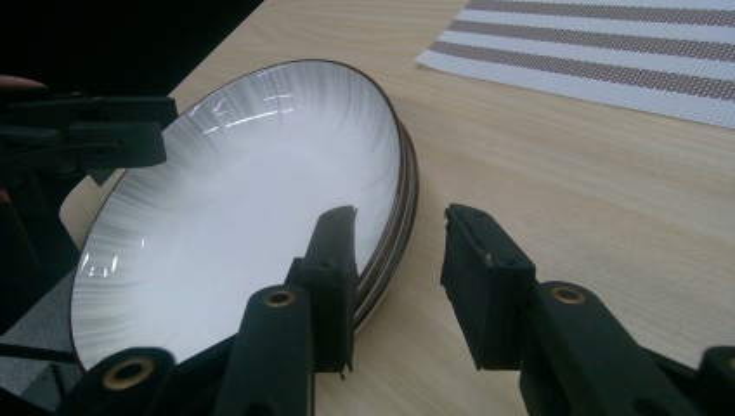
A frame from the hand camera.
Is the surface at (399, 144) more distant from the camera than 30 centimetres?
No.
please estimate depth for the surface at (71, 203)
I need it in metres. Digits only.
0.333
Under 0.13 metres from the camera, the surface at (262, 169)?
No.
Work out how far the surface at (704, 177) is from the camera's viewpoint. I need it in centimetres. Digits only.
15.1
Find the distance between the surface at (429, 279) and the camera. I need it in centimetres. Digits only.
17.4
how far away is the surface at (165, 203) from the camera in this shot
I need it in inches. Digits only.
8.7
